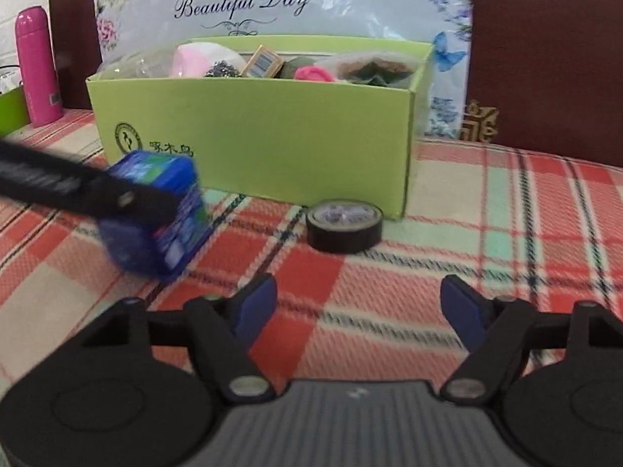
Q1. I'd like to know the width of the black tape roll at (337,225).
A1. 44 mm

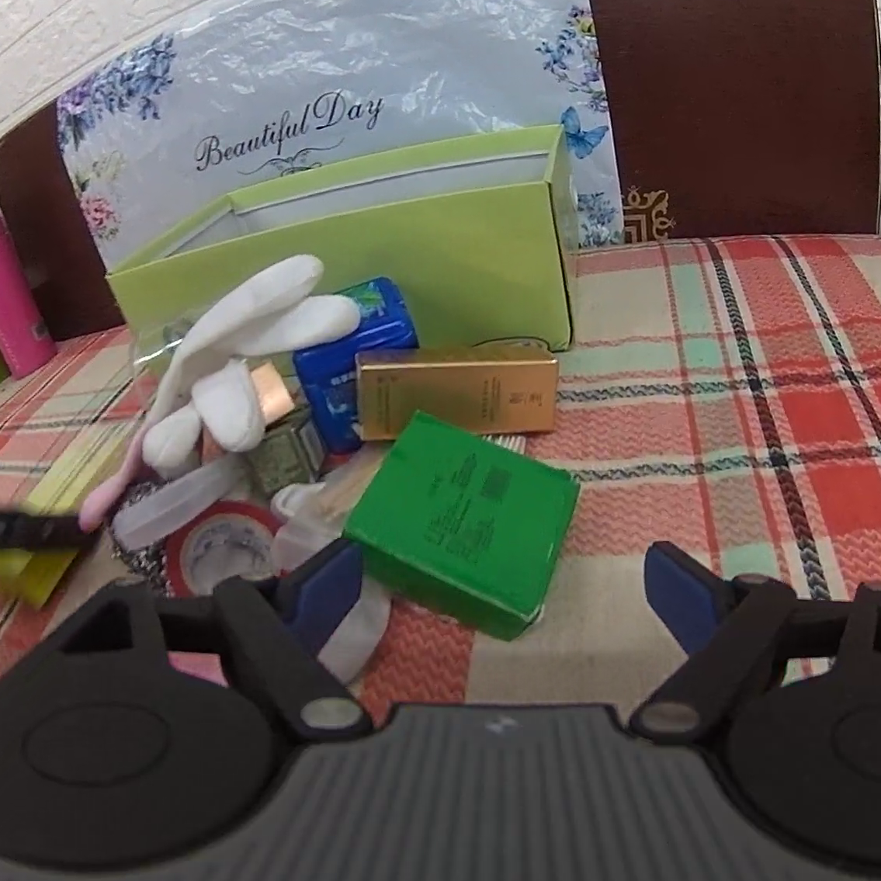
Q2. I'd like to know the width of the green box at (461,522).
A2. 61 mm

